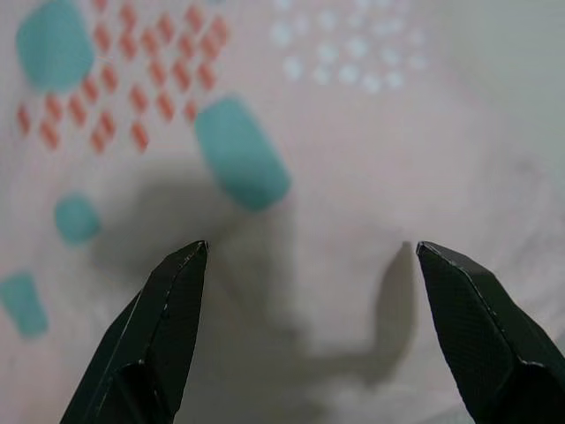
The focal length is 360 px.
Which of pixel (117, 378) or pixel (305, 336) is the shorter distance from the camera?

pixel (117, 378)

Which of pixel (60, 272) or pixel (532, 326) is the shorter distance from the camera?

pixel (532, 326)

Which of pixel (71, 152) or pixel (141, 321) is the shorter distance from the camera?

pixel (141, 321)

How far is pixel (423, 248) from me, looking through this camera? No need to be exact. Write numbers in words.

eleven centimetres

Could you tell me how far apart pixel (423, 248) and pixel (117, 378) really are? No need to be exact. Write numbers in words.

nine centimetres

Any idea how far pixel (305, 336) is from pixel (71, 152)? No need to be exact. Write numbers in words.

ten centimetres

